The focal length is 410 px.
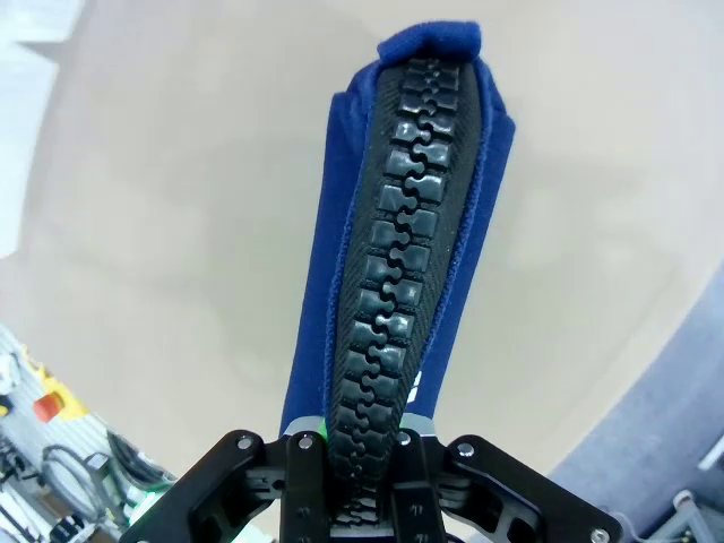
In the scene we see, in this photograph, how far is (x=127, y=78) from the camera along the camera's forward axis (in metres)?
0.237

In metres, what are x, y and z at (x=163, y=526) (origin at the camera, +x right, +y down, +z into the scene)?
(-0.050, 0.062, 0.082)

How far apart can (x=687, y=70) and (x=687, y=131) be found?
4.0cm

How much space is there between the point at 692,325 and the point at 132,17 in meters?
1.535

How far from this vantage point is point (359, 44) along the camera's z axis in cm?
20.8

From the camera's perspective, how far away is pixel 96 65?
237 millimetres

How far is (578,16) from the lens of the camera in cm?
17.8

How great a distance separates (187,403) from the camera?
0.314m

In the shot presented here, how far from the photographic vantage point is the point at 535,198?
0.714 feet

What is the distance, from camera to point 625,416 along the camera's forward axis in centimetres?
117.1

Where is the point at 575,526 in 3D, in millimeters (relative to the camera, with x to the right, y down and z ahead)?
(54, 63, 81)

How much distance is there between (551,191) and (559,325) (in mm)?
84

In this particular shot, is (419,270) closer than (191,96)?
Yes

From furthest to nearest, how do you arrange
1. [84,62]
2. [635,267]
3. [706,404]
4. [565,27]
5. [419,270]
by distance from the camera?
[706,404], [84,62], [635,267], [565,27], [419,270]

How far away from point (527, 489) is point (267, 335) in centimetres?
21.3

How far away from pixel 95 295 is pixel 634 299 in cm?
40.9

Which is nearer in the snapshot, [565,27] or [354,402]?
[354,402]

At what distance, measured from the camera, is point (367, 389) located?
0.340 ft

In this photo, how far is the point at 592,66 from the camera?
0.186 meters

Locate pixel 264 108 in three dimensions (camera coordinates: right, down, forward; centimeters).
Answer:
(-5.9, -10.3, 22.9)

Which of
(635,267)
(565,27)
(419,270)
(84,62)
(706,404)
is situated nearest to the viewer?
(419,270)

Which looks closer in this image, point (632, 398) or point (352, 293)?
point (352, 293)

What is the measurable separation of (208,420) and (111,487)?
464 millimetres
